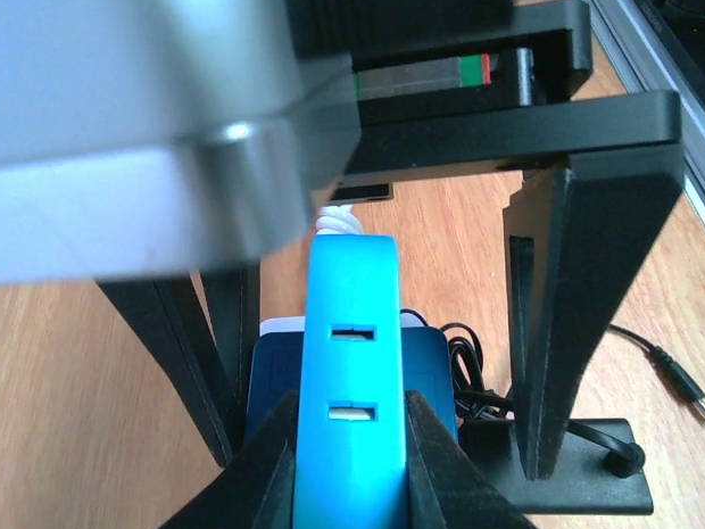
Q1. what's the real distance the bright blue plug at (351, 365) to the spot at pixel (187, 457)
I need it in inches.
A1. 7

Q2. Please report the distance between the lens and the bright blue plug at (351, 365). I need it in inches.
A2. 3

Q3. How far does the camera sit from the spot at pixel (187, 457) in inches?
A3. 8

